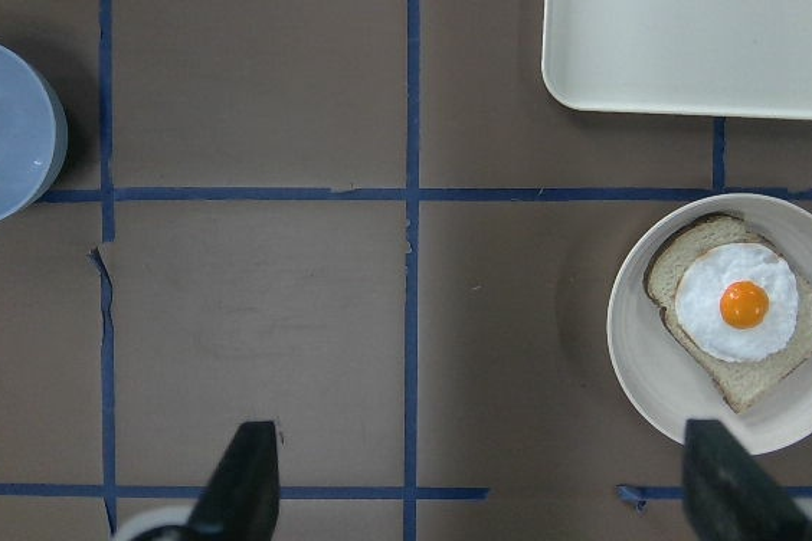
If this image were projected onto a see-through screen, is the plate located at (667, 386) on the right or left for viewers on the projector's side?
right
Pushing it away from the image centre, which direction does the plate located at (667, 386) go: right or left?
right
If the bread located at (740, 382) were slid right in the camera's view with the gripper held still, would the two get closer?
no
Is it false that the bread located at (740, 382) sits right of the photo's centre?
no
